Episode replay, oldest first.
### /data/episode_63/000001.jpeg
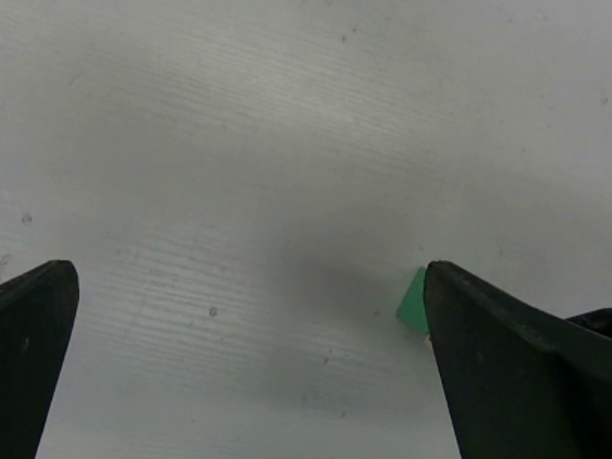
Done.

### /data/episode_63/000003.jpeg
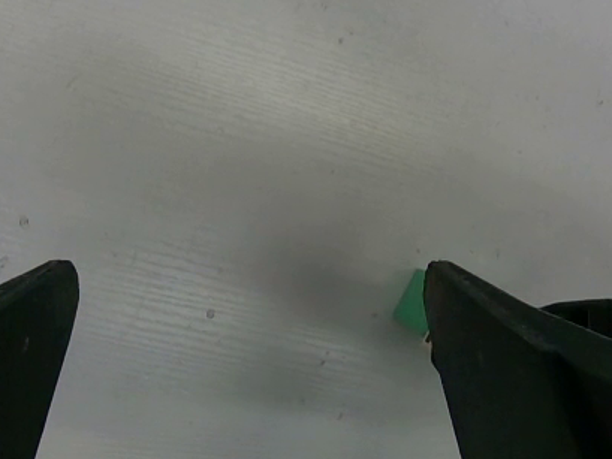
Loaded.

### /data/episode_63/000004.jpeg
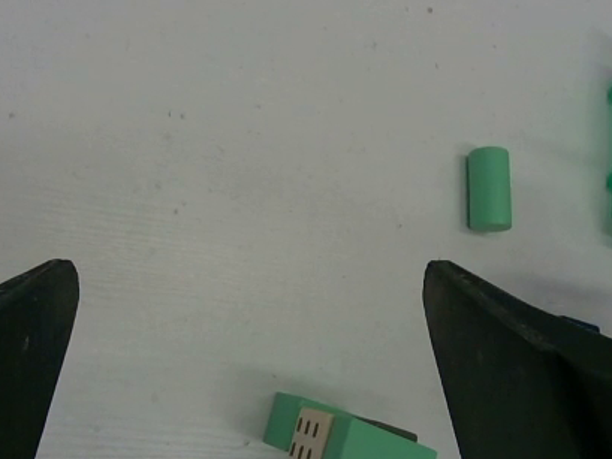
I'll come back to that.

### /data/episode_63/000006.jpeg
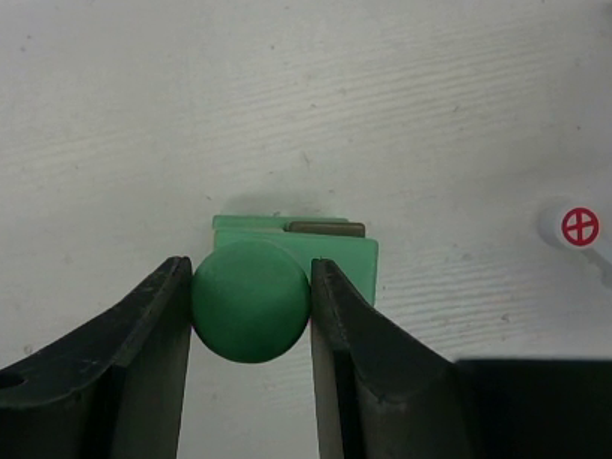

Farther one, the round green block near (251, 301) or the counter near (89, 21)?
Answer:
the counter
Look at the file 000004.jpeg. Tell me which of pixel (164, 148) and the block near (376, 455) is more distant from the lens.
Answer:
pixel (164, 148)
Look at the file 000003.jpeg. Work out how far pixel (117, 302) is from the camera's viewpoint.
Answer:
25.4cm
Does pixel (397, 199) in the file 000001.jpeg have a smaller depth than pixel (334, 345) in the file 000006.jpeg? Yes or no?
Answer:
no
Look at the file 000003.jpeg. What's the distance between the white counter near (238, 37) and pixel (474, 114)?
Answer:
13.0cm
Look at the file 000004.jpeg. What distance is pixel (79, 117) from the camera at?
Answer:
31.1cm
